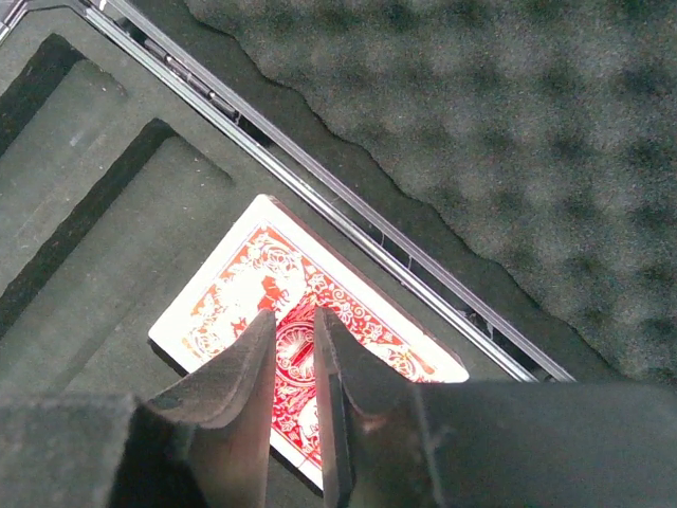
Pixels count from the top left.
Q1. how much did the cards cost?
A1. there's no way to tell the price from this photo.

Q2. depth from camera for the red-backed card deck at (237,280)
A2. Its depth is about 15.2 centimetres.

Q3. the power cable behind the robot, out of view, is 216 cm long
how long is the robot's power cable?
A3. 216 cm

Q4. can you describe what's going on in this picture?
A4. a dark gripper is reaching in from the bottom over a deck of cards with an ornate red and white back. the deck is in an open case with grey foam, and there are empty cutouts in the foam to the left. a metal rim runs diagonally between the two halves of the case.

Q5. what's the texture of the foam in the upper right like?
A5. it's bumpy, with rows of rounded peaks and darker dips like an egg crate.

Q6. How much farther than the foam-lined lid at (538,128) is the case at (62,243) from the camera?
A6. 3.1 centimetres farther.

